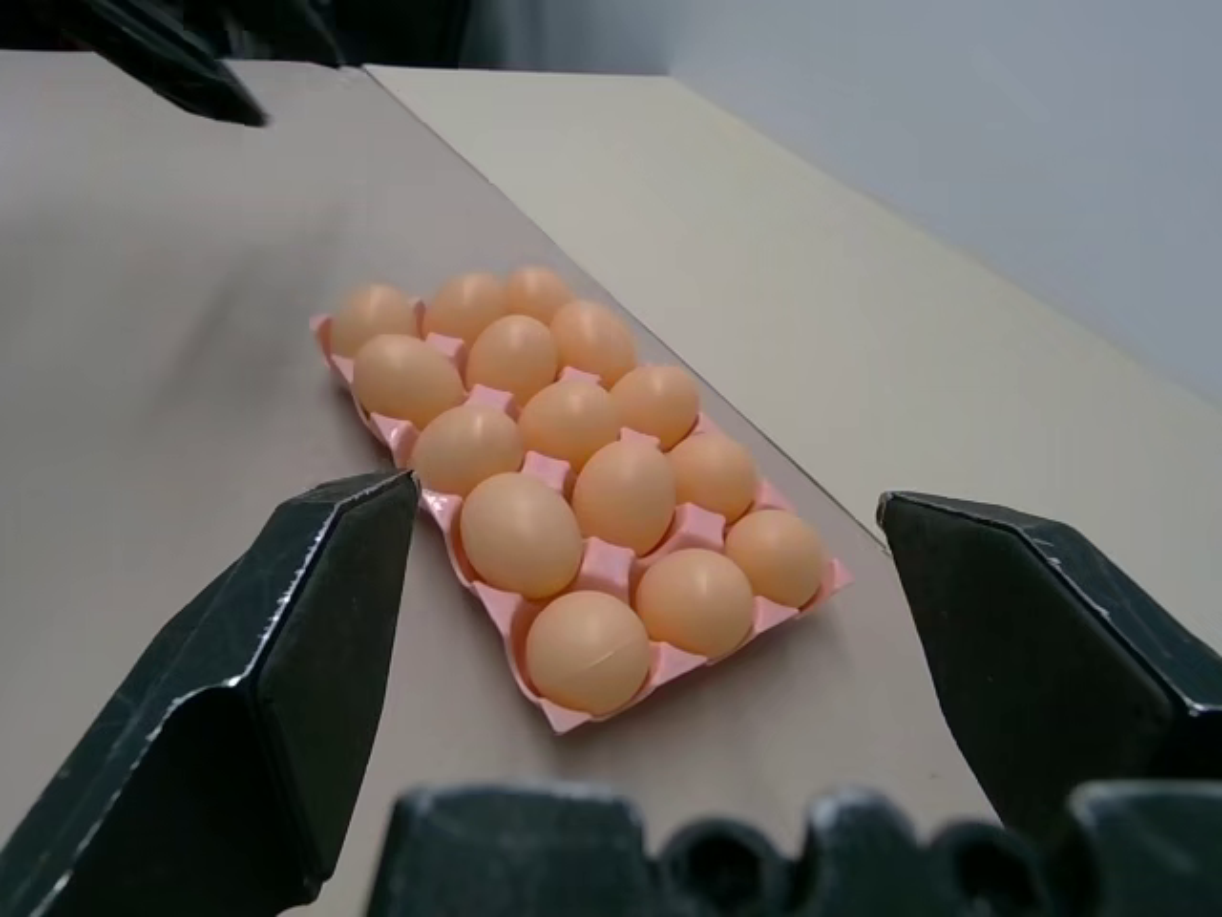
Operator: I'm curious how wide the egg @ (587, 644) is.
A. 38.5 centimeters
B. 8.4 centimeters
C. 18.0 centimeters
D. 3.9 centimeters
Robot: D. 3.9 centimeters
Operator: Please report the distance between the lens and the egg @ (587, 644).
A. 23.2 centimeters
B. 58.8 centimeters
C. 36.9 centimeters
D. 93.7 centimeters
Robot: A. 23.2 centimeters
